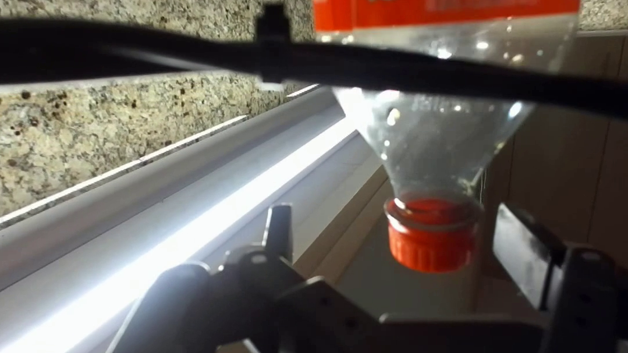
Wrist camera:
(1) Can you see whether the surface at (623,34) or the surface at (63,183) is farther from the camera?
1. the surface at (623,34)
2. the surface at (63,183)
Solution: 1
(2) Report the depth value at the surface at (282,171).
1. 87.0 cm
2. 35.3 cm
3. 55.4 cm
4. 22.5 cm
Solution: 3
(3) what is distance of the surface at (176,128) to the camera
1. 54.2 cm
2. 35.1 cm
Solution: 1
(4) What's the distance to the surface at (215,225) from the camera position?
1. 43.4 cm
2. 16.1 cm
3. 26.5 cm
Solution: 1
(5) What's the depth of the surface at (358,252) in this frame?
1. 10.2 cm
2. 29.2 cm
3. 49.3 cm
4. 17.2 cm
Solution: 2
(6) what depth is the surface at (599,29) at
1. 167.5 cm
2. 80.0 cm
Solution: 1
(7) Work out how far the surface at (623,34) is from the surface at (176,128).
1. 374.6 cm
2. 159.7 cm
3. 244.6 cm
4. 573.7 cm
Solution: 2
(8) Please compute the straight-line distance between the surface at (282,171) and the surface at (215,225).
1. 14.5 cm
2. 28.0 cm
Solution: 1
